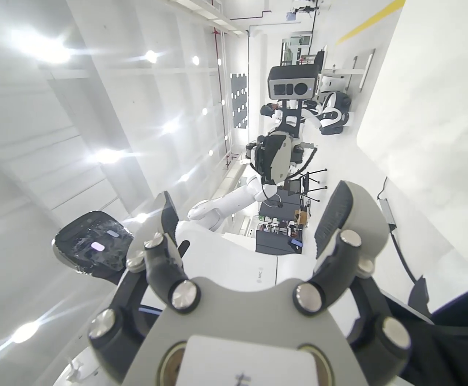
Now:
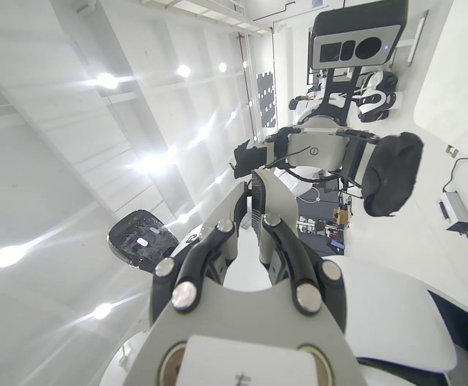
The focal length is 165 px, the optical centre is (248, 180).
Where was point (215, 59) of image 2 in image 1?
[187, 50]
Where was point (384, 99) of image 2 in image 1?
[340, 116]
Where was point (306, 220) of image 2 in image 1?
[271, 220]
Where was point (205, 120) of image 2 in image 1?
[173, 113]
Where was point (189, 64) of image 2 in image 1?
[158, 50]
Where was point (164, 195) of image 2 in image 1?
[119, 192]
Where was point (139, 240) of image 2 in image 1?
[93, 245]
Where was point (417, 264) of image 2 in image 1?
hidden
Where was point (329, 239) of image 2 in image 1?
[290, 238]
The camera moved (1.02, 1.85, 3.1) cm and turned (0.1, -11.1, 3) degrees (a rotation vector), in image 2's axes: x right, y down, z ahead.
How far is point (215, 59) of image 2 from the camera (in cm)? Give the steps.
Same point in image 1: (187, 50)
Lens distortion: small
With the camera's turn undone = (187, 50) rotated by (-0.1, 11.1, -3) degrees = (215, 60)
Disparity in y = 60 − 59 = 1 px, too small to triangulate
Depth by eye ≈ 548.6 cm
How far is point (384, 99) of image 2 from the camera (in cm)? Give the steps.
Same point in image 1: (340, 116)
Lens distortion: small
With the camera's turn undone = (340, 116) rotated by (-0.1, 11.1, -3) degrees = (383, 101)
Disparity in y = 101 − 99 = 2 px, too small to triangulate
Depth by eye ≈ 213.9 cm
